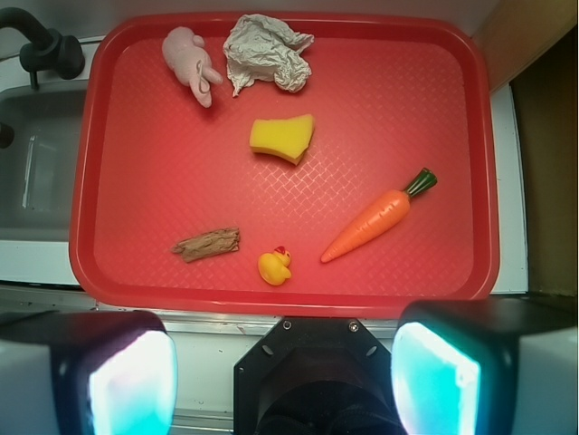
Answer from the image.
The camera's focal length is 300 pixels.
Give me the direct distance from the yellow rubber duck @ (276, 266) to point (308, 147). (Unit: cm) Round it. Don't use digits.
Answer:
thirteen centimetres
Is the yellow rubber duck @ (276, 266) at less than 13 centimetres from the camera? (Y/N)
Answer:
N
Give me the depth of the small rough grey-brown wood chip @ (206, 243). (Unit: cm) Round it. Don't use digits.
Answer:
twenty-nine centimetres
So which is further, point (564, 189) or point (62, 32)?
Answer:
point (62, 32)
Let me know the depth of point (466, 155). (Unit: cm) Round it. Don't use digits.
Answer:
thirty centimetres
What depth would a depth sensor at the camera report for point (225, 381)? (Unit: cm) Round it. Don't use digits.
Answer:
twenty-nine centimetres
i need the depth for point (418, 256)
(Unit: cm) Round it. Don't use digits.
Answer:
thirty centimetres
